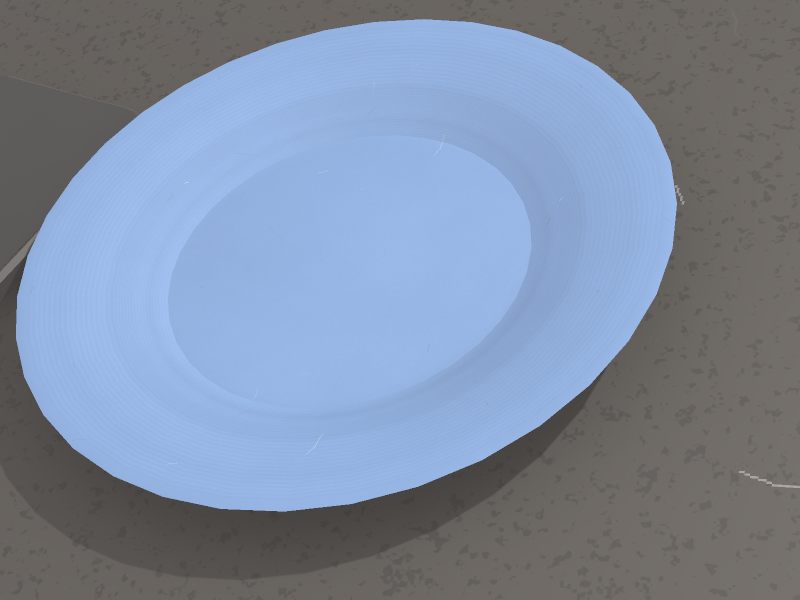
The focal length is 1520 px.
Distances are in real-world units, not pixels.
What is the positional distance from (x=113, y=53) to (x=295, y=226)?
122 mm

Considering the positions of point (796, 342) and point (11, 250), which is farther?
point (11, 250)

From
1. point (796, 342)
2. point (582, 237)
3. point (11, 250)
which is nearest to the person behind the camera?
point (796, 342)

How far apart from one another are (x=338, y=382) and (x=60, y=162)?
13.1 cm

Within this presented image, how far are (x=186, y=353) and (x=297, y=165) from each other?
0.236 ft

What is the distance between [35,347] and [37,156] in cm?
8.8

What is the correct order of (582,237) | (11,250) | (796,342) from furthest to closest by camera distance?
(11,250), (582,237), (796,342)

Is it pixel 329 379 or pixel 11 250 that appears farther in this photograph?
pixel 11 250

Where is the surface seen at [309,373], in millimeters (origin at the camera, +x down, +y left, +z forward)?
(18, 23, 381)

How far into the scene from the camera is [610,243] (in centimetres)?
37.7

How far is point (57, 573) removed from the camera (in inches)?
14.19

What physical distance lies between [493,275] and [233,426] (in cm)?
7.8

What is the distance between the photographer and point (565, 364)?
35.2 centimetres

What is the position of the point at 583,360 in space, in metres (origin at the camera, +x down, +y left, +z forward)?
(0.014, -0.042, 0.351)

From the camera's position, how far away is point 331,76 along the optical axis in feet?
1.470

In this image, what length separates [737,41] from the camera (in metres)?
0.438

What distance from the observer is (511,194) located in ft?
1.342

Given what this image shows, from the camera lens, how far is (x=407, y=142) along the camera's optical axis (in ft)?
1.420

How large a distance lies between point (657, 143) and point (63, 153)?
18.0cm

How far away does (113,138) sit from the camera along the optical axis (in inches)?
17.49

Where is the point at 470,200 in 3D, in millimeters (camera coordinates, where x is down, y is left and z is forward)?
(-27, -19, 411)

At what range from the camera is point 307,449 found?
35.5 centimetres

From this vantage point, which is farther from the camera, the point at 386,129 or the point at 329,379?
the point at 386,129
